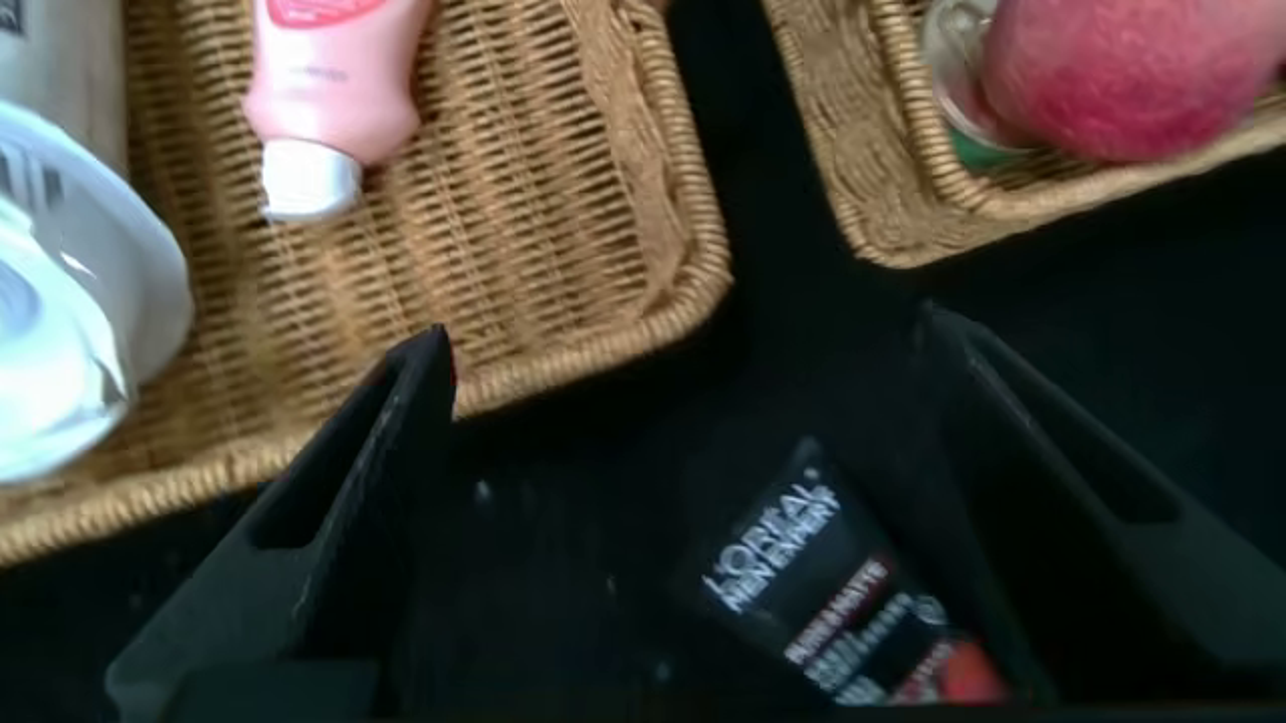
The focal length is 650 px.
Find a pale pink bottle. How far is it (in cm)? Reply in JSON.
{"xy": [332, 117], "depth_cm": 20.4}
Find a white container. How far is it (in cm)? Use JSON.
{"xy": [95, 298], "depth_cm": 15.6}
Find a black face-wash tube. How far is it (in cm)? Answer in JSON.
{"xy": [806, 583], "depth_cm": 22.3}
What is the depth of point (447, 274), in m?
0.228
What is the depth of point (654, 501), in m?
0.237
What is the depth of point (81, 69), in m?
0.178
